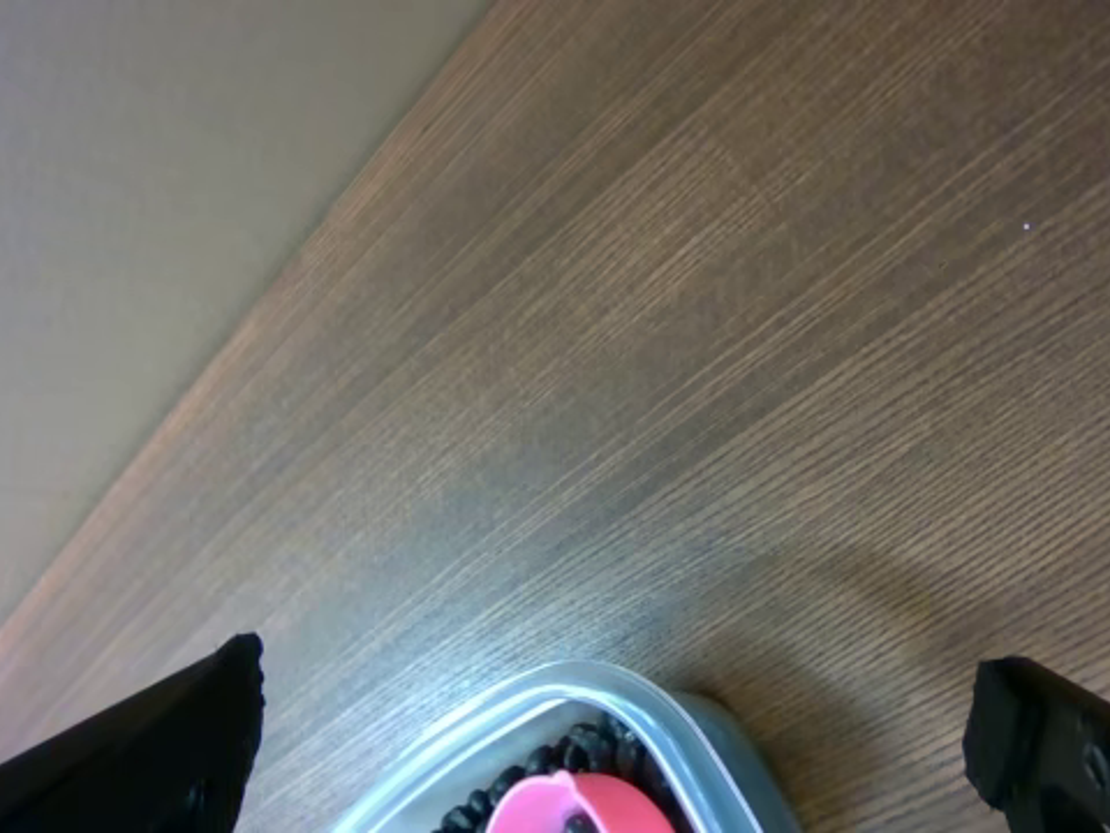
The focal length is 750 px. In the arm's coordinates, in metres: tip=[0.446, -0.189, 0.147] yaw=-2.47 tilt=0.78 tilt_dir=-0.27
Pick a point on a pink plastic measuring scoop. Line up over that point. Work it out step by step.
Pink plastic measuring scoop: pixel (553, 797)
Going straight down, the gripper lands at: (887, 607)
Offset right in the picture ≈ -0.086 m
Offset up in the picture ≈ -0.053 m
Picture right, in the arm's axes = (cos(yaw), sin(yaw)) = (cos(-2.47), sin(-2.47)) = (-0.783, -0.622)
Picture up, in the arm's axes = (-sin(yaw), cos(yaw)) = (0.622, -0.783)
Move = offset right × picture right + offset up × picture up = -0.086 × (-0.783, -0.622) + (-0.053) × (0.622, -0.783) = (0.034, 0.095) m
Goal = tip + move = (0.446, -0.189) + (0.034, 0.095) = (0.480, -0.094) m
Distance to move = √(0.034² + 0.095²) = 0.101 m
Lined up before moving (within 0.02 m)? 0.101 ≥ 0.02, so no
